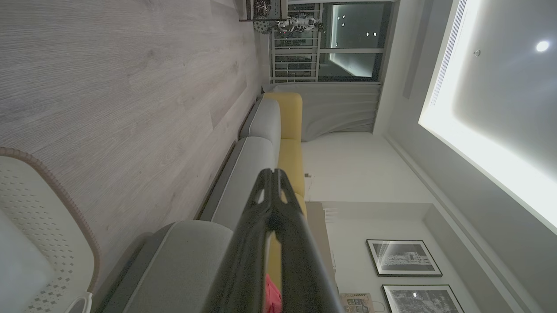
| point (318, 158) depth value | 3.4 m |
| range to the sofa @ (261, 143) | 1.9 m |
